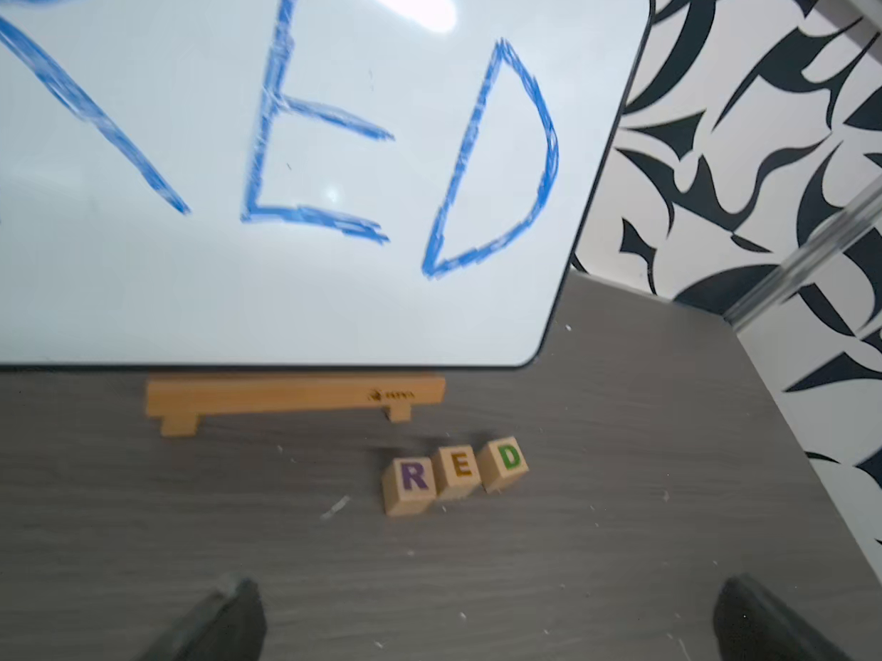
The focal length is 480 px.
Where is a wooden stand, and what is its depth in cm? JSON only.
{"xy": [180, 395], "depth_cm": 28.1}
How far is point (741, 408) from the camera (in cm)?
71.5
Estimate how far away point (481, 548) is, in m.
0.37
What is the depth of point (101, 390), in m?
0.31
